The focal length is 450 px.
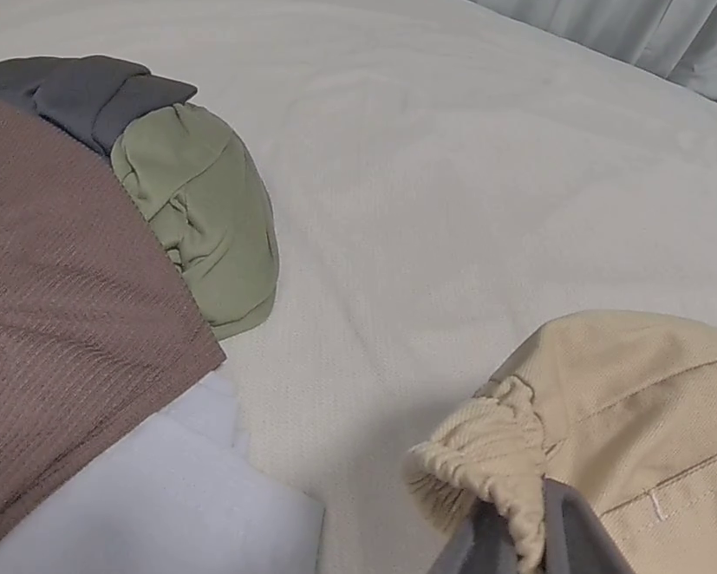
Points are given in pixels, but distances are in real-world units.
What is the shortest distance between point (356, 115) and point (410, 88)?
0.104 meters

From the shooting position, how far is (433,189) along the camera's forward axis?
0.326 m

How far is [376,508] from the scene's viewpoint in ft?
0.570

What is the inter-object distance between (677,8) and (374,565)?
4.472ft

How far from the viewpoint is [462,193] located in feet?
1.077

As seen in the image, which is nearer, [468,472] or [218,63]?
[468,472]

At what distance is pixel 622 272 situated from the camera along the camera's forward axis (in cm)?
29.5

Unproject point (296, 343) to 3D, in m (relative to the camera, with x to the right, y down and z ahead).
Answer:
(-0.030, 0.027, 0.223)

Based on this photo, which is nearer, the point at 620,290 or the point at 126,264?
the point at 126,264

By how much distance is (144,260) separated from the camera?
19.7 centimetres

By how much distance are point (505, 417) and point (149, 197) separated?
19.5 cm

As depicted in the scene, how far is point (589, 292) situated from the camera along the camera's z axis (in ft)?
0.897

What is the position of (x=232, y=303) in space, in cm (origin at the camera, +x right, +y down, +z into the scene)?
(-5.9, 0.8, 21.8)

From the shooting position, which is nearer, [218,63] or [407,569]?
[407,569]

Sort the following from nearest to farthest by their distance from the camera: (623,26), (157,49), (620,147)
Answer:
1. (157,49)
2. (620,147)
3. (623,26)

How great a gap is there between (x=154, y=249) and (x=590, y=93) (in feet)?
2.272

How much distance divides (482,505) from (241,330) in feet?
0.549

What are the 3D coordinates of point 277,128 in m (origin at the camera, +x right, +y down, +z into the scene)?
(-0.067, -0.119, 0.345)

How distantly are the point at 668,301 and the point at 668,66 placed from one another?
1.136 metres

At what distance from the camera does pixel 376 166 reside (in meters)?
0.334

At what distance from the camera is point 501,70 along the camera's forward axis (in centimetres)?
57.8

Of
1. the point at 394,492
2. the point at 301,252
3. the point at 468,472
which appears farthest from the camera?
the point at 301,252

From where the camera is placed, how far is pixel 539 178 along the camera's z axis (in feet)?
1.218
